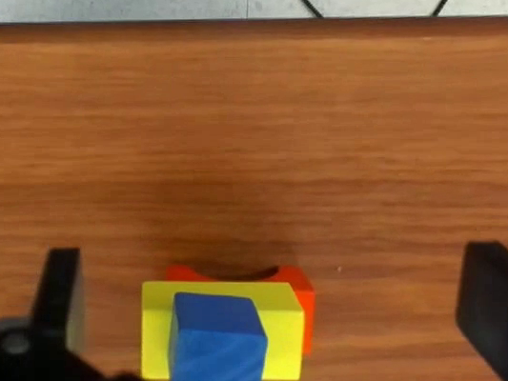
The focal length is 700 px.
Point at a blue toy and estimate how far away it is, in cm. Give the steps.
Location: (217, 336)
Endpoints: (169, 349), (264, 358)
Size in the image = sqrt((264 - 169)^2 + (358 - 349)^2) = 95 px
Real size: about 3.2 cm
Depth = focal length * real size / size in the image = 700 * 3.2 / 95 = 23.6 cm
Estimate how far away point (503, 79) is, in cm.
30.2
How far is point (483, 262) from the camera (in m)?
0.151
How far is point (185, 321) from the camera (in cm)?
24.0
